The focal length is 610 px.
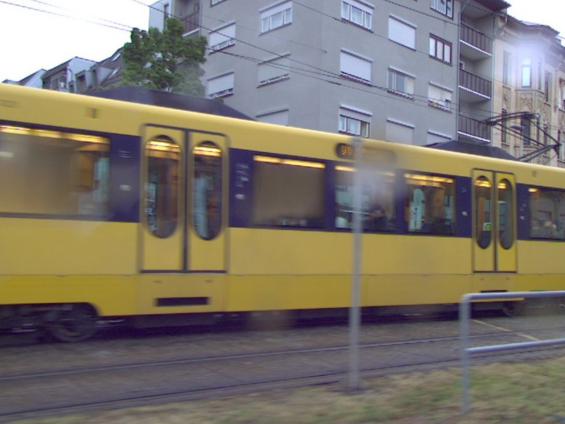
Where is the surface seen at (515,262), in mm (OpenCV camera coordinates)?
(5144, 1071, 13727)

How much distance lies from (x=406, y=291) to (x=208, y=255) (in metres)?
4.35

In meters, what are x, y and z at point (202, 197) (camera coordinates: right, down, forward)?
(-1.29, -0.22, 9.83)

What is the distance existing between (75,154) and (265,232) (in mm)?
3702

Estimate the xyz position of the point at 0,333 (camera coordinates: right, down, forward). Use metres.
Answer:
(-3.77, 1.56, 8.04)

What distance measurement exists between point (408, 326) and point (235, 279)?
3.63 metres

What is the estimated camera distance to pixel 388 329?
11.3 metres

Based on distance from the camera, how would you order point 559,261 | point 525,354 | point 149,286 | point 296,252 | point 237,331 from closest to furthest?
point 525,354 → point 149,286 → point 237,331 → point 296,252 → point 559,261

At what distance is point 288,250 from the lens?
10261 mm

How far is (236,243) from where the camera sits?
31.9 feet

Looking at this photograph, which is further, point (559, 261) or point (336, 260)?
point (559, 261)

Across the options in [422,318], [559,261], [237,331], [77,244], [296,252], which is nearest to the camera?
[77,244]

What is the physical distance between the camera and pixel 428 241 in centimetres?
1221

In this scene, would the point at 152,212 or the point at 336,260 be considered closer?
the point at 152,212

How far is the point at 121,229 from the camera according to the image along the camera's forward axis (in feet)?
28.4

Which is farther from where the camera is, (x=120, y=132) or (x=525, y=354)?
(x=120, y=132)

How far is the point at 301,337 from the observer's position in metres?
10.4

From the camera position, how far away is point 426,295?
12120 mm

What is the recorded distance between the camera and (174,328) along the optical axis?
31.5 feet

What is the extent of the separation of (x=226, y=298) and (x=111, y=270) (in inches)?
75.0

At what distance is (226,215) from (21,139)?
12.0 ft

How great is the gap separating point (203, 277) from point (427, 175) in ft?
25.8

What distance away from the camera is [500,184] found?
13.9m
